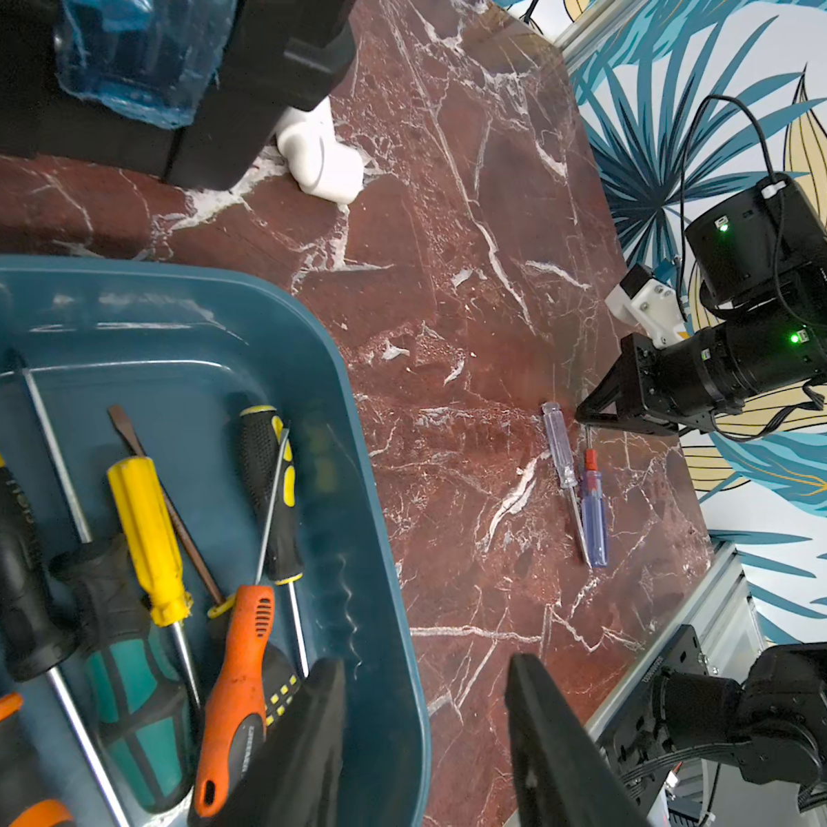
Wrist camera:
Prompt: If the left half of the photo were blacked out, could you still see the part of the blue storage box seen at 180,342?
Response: no

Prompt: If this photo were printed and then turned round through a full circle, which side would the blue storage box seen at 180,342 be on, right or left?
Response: left

